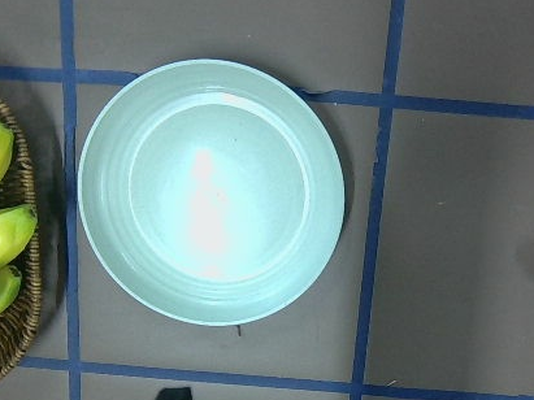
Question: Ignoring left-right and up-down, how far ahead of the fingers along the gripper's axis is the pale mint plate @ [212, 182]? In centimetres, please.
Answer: Approximately 31.2 centimetres.

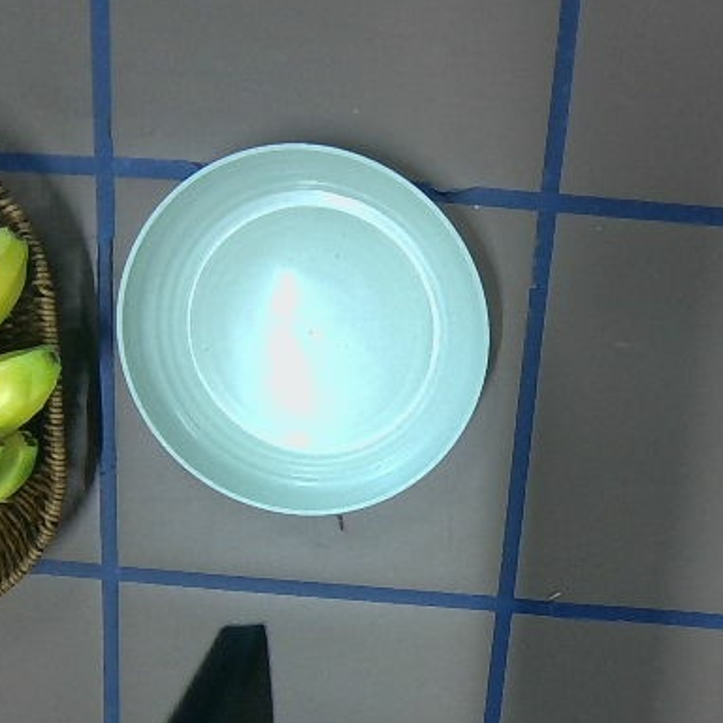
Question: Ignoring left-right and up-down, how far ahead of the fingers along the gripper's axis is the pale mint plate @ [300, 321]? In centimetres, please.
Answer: Approximately 33.2 centimetres.

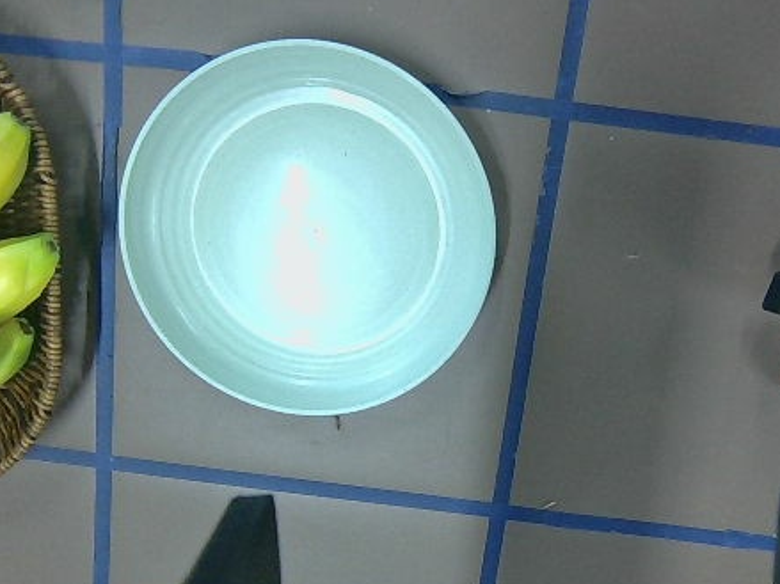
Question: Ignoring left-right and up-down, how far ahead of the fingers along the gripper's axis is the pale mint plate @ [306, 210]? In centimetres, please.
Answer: Approximately 29.8 centimetres.

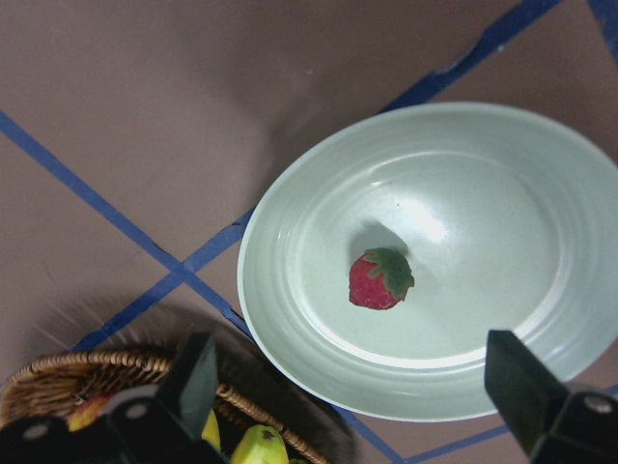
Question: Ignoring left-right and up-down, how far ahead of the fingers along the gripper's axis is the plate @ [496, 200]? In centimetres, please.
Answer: Approximately 6.8 centimetres.

